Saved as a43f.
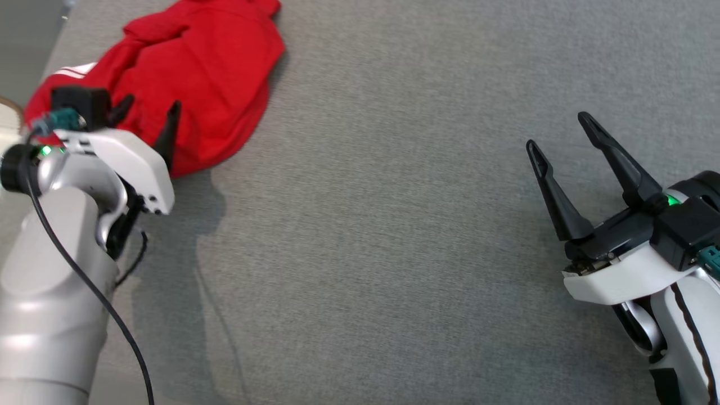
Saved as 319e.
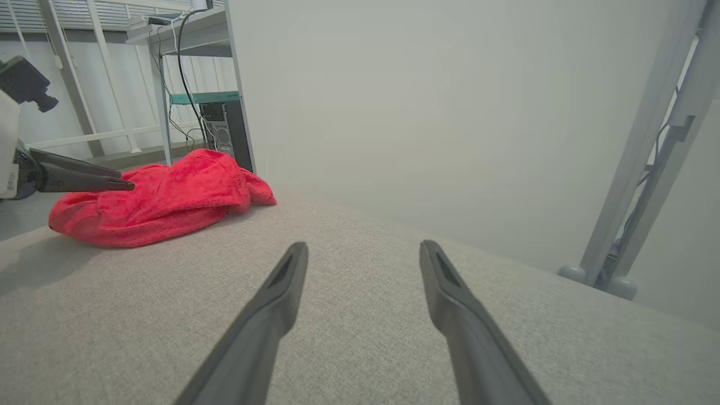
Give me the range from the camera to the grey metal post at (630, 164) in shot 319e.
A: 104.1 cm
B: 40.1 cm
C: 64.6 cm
B
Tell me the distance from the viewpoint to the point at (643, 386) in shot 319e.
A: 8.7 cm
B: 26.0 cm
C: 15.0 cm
C
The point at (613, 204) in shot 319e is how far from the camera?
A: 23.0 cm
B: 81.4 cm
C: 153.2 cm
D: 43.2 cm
D
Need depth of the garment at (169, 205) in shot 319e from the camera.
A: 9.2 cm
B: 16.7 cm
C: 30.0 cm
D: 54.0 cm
C
